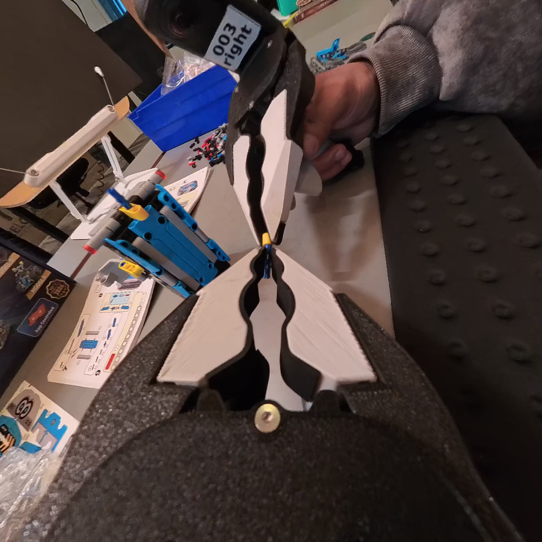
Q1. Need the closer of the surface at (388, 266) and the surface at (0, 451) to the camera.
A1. the surface at (388, 266)

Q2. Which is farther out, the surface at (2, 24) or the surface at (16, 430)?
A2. the surface at (2, 24)

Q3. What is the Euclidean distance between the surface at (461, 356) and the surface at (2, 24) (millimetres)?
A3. 732 millimeters

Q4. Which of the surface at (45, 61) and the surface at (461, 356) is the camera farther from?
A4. the surface at (45, 61)

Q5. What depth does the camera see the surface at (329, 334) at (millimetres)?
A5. 77 millimeters

